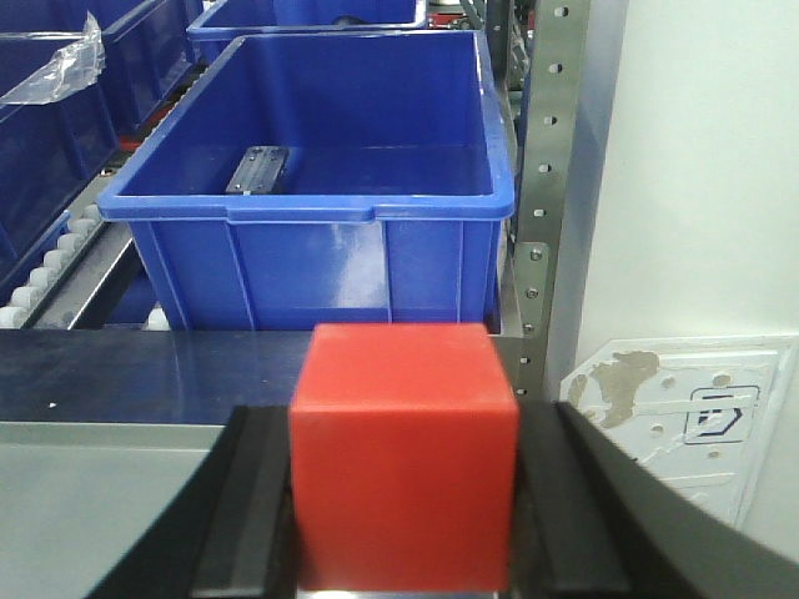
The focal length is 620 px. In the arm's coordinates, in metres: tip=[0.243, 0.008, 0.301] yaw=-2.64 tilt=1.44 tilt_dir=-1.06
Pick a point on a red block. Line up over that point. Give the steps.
Red block: pixel (402, 456)
Going straight down, the gripper lands at: (399, 434)
Error right in the picture ~ 0.002 m
Error up in the picture ~ -0.026 m
Picture right, in the arm's axes = (cos(yaw), sin(yaw)) = (cos(-2.64), sin(-2.64)) = (-0.877, -0.481)
Picture up, in the arm's axes = (-sin(yaw), cos(yaw)) = (0.481, -0.877)
Move = error right * picture right + error up * picture up = 0.002 * (-0.877, -0.481) + (-0.026) * (0.481, -0.877) = (-0.014, 0.022) m
Goal = tip + move = (0.243, 0.008) + (-0.014, 0.022) = (0.229, 0.030) m
Length of the move = sqrt((-0.014)**2 + 0.022**2) = 0.026 m
Lined up to begin with (within 0.02 m)? 0.026 >= 0.02, so no
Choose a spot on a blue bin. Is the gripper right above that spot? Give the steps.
Blue bin: pixel (326, 238)
Going straight down, the gripper lands at: (399, 434)
Error right in the picture ~ -0.063 m
Error up in the picture ~ 0.376 m
Picture right, in the arm's axes = (cos(yaw), sin(yaw)) = (cos(-2.64), sin(-2.64)) = (-0.877, -0.481)
Picture up, in the arm's axes = (-sin(yaw), cos(yaw)) = (0.481, -0.877)
Move = error right * picture right + error up * picture up = -0.063 * (-0.877, -0.481) + 0.376 * (0.481, -0.877) = (0.236, -0.299) m
Goal = tip + move = (0.243, 0.008) + (0.236, -0.299) = (0.479, -0.291) m
Length of the move = sqrt(0.236**2 + (-0.299)**2) = 0.381 m
Lined up (within 0.02 m)? 0.381 >= 0.02, so no
